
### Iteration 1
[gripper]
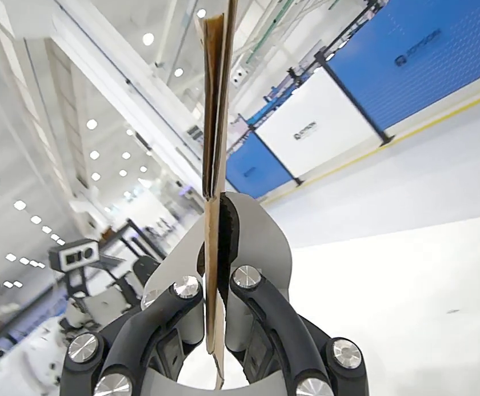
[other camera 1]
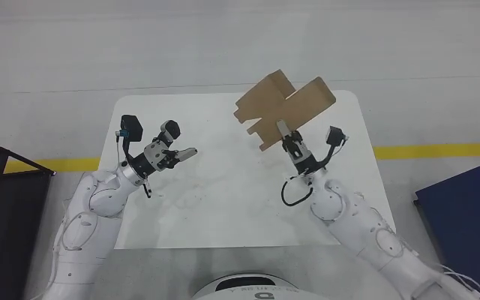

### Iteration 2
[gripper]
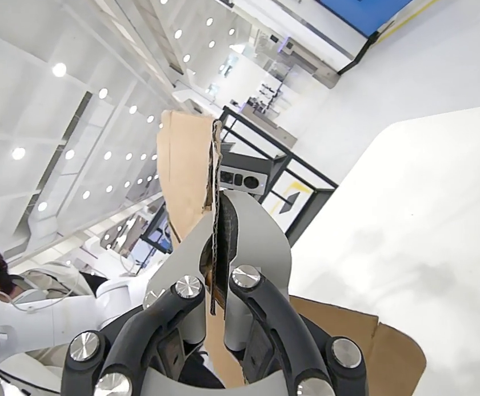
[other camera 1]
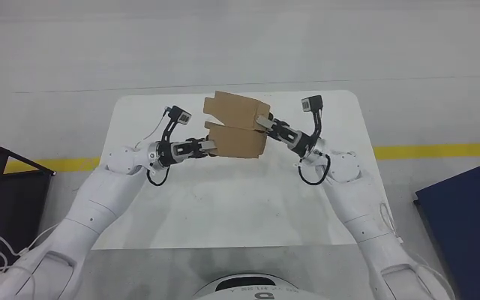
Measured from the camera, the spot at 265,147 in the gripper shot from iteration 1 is 401 centimeters away.
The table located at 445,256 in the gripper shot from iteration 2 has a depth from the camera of 32 centimeters.
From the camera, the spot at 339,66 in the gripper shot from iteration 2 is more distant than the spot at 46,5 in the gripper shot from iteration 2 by 109 centimeters.
